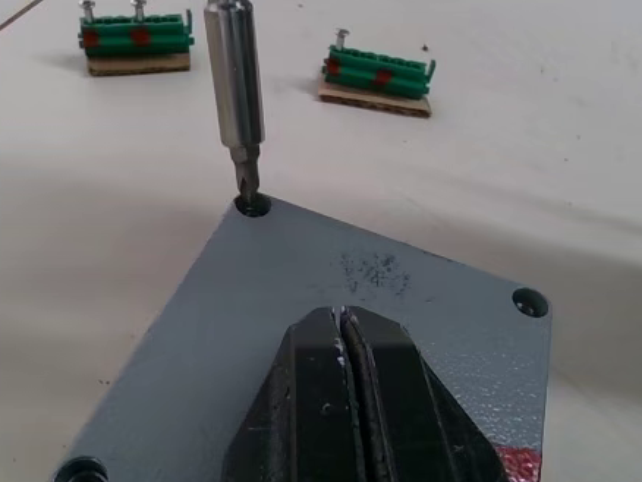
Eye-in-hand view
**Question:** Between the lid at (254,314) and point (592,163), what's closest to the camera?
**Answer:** the lid at (254,314)

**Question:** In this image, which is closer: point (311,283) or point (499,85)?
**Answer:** point (311,283)

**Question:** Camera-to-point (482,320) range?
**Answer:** 117 millimeters

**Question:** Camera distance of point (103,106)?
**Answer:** 228 millimeters

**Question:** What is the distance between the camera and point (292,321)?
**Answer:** 109 millimeters

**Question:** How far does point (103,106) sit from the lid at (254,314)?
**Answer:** 156 millimeters

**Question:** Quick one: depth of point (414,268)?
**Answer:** 123 millimeters

